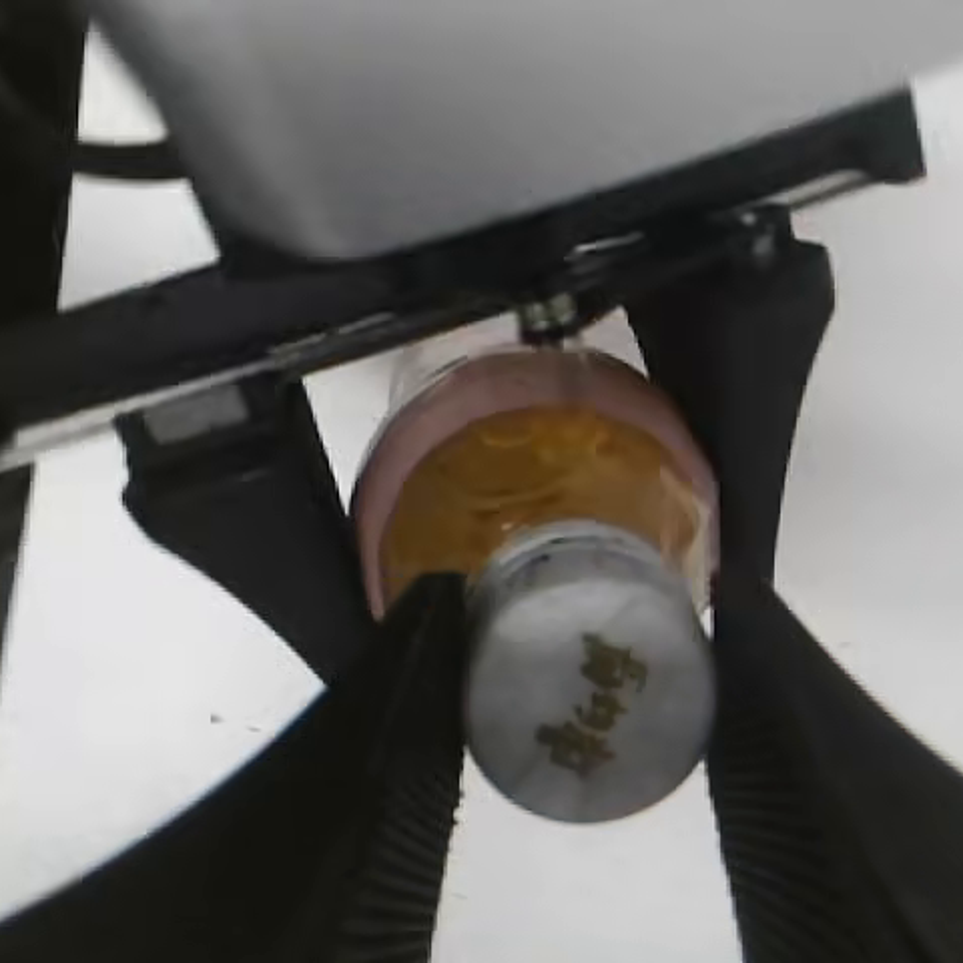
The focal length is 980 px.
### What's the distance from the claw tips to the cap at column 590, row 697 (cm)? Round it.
2

